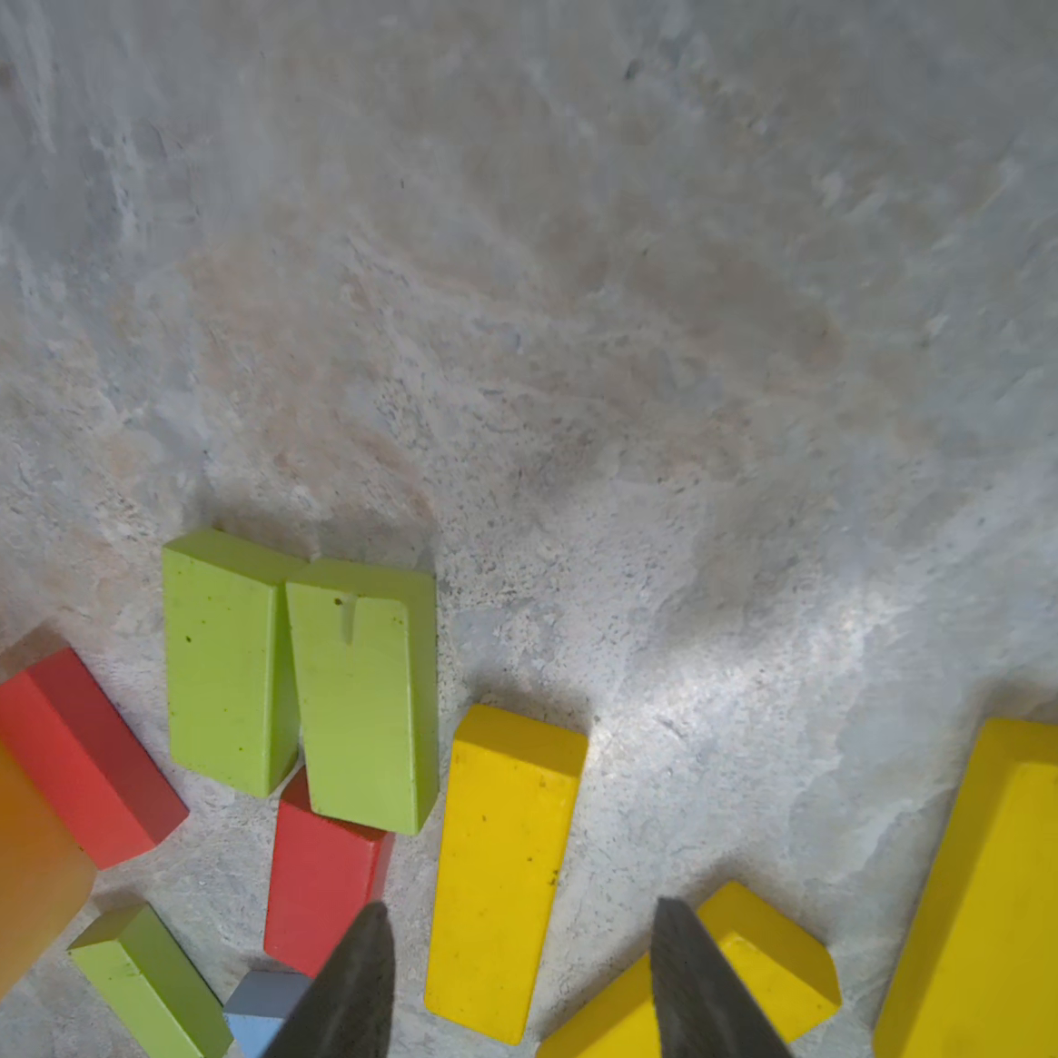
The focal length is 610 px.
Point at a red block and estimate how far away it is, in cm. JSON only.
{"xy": [50, 713], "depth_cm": 17.2}
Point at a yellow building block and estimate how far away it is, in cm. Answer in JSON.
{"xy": [516, 758], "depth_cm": 13.6}
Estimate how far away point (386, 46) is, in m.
0.108
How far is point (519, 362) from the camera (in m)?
0.120
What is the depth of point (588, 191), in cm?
10.7
